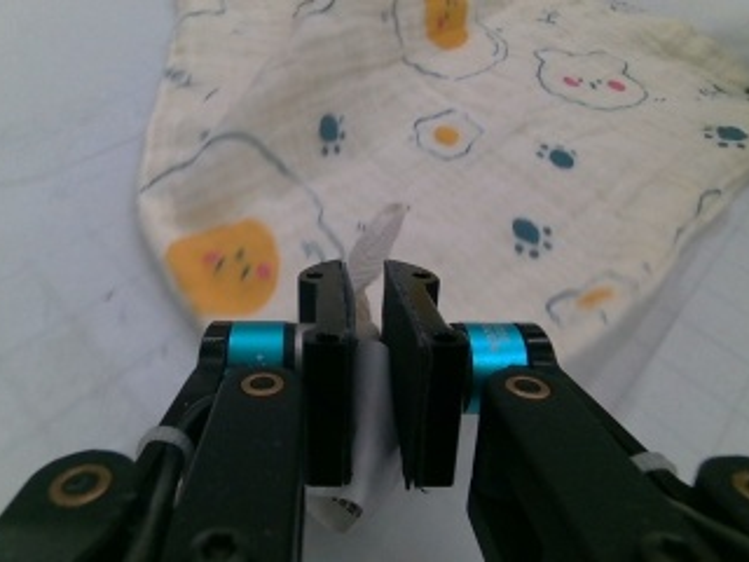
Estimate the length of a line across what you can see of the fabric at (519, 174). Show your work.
Physical size ≈ 23.1 cm
Edges: (149, 138), (734, 195)
Size in the image = √((734 − 149)² + (195 − 138)²) = 588 px
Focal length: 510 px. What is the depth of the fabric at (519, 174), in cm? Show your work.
Depth = focal length × physical size ÷ size in the image = 510 × 23.1 ÷ 588 = 20.0 cm
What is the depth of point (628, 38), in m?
0.280
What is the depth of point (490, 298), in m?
0.159
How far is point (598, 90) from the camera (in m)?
0.243
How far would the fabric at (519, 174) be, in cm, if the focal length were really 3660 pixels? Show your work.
Depth = focal length × physical size ÷ size in the image = 3660 × 23.1 ÷ 588 = 143.8 cm
